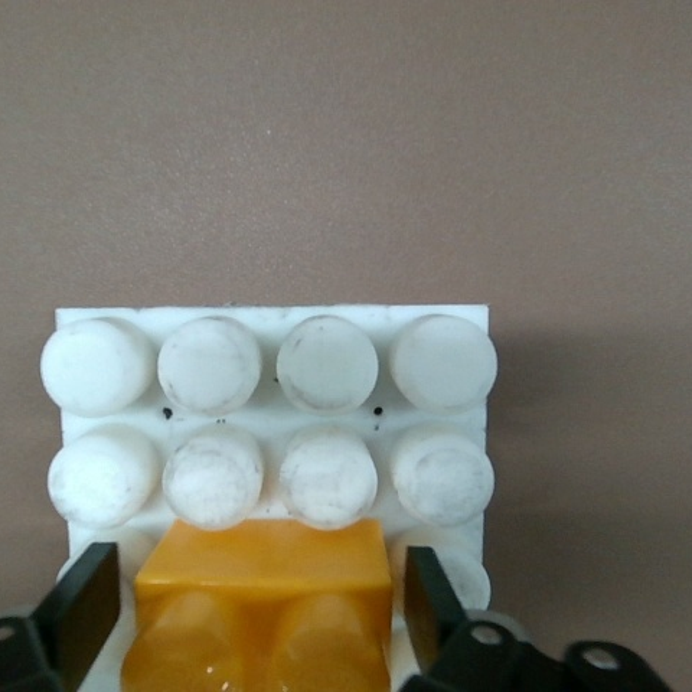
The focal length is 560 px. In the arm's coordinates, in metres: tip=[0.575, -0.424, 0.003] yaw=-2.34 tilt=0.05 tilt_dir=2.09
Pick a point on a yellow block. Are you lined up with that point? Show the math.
Yellow block: at (264, 606)
Going straight down, the gripper lands at: (263, 563)
Offset right in the picture ≈ 0.002 m
Offset up in the picture ≈ 0.004 m
Picture right, in the arm's axes = (cos(yaw), sin(yaw)) = (cos(-2.34), sin(-2.34)) = (-0.696, -0.718)
Picture up, in the arm's axes = (-sin(yaw), cos(yaw)) = (0.718, -0.696)
Move = offset right * picture right + offset up * picture up = 0.002 * (-0.696, -0.718) + 0.004 * (0.718, -0.696) = (0.001, -0.004) m
New position = tip + move = (0.575, -0.424) + (0.001, -0.004) = (0.576, -0.428) m
Length of the move = sqrt(0.001^2 + (-0.004)^2) = 0.004 m
Lined up (within 0.02 m)? 0.004 < 0.02, so yes
